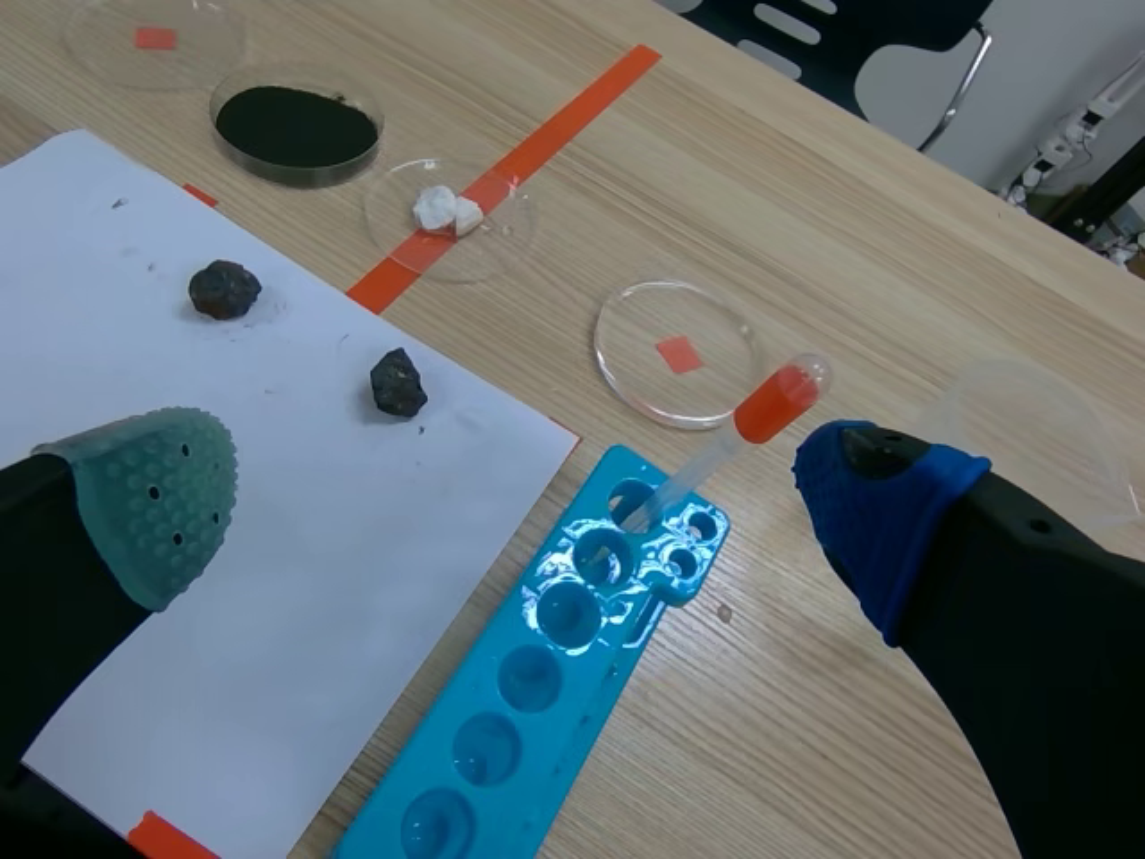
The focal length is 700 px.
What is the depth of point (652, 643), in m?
0.284
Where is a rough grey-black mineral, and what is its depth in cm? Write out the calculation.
Pixel: (224, 290)
Edges: (211, 315), (236, 263)
Size in the image = √((236 - 211)² + (315 - 263)²) = 58 px
Real size ≈ 2.5 cm
Distance from the camera = focal length · real size / size in the image = 700 · 2.5 / 58 = 30.2 cm
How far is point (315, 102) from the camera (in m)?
0.393
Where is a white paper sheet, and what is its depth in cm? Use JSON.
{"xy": [233, 711], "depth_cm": 23.7}
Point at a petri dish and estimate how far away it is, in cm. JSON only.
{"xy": [677, 349], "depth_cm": 36.5}
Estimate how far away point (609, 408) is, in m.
0.337
